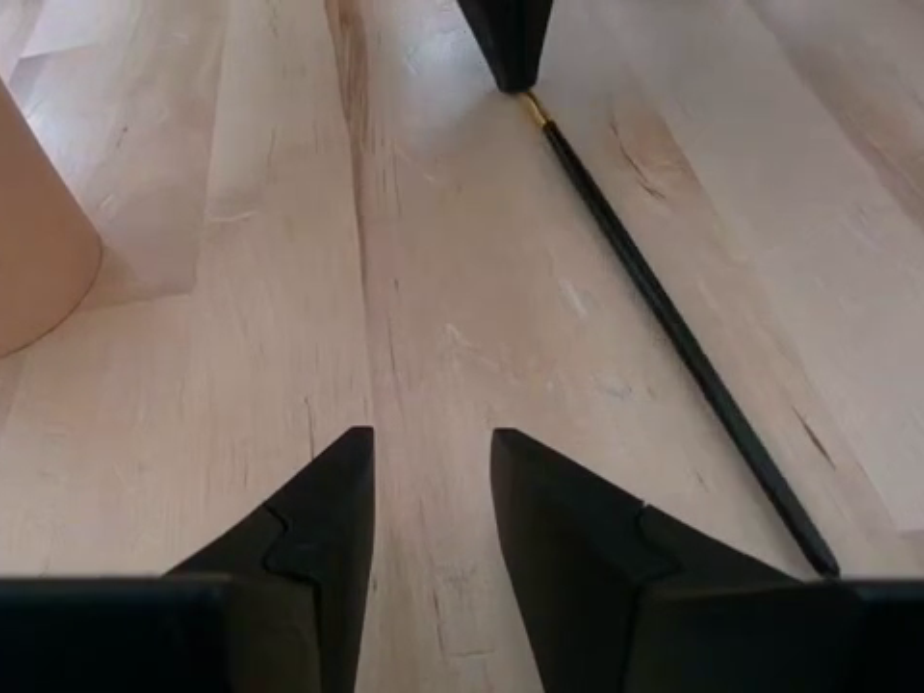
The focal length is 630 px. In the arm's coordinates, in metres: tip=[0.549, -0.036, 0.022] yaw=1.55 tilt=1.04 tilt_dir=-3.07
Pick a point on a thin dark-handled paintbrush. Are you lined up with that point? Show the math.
Thin dark-handled paintbrush: at (678, 328)
Where the gripper would land if lowered straight down: (445, 509)
Offset right in the picture ≈ 0.054 m
Offset up in the picture ≈ 0.037 m
Picture right, in the arm's axes = (cos(yaw), sin(yaw)) = (cos(1.55), sin(1.55)) = (0.021, 1.000)
Picture up, in the arm's axes = (-sin(yaw), cos(yaw)) = (-1.000, 0.021)
Move = offset right × picture right + offset up × picture up = 0.054 × (0.021, 1.000) + 0.037 × (-1.000, 0.021) = (-0.036, 0.055) m
New position = tip + move = (0.549, -0.036) + (-0.036, 0.055) = (0.513, 0.019) m
Length of the move = √((-0.036)² + 0.055²) = 0.066 m
Lined up (within 0.02 m)? 0.066 ≥ 0.02, so no
